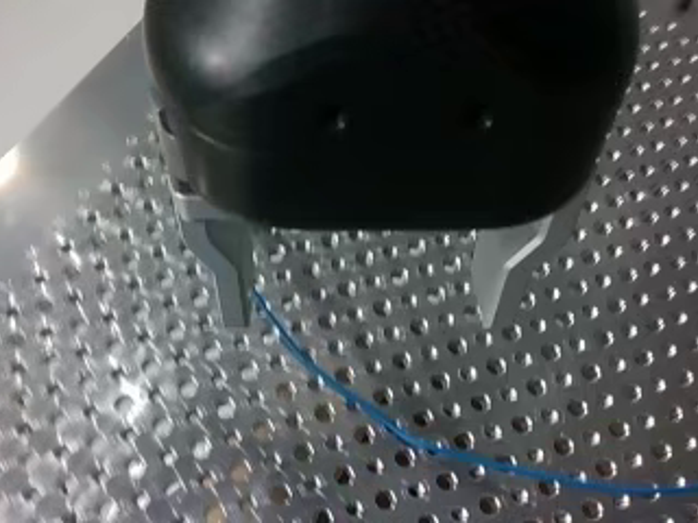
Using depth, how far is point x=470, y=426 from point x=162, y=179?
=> 0.200 meters
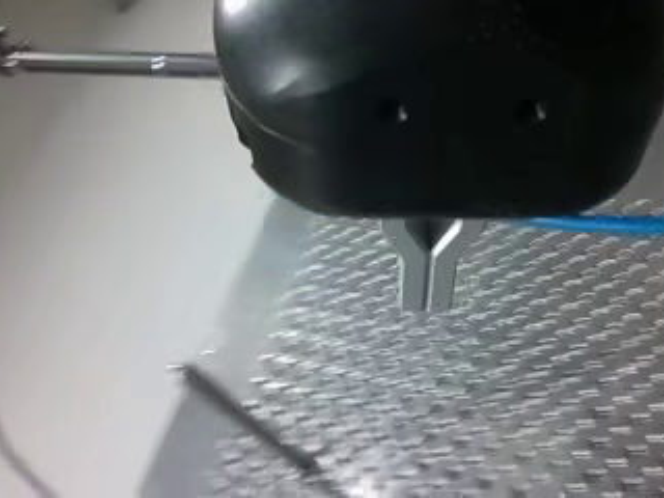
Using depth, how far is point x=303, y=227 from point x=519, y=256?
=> 0.184 meters
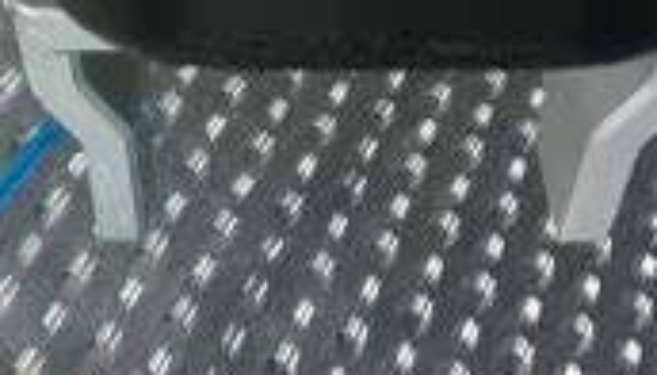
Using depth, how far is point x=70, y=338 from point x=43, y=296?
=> 0.013 meters
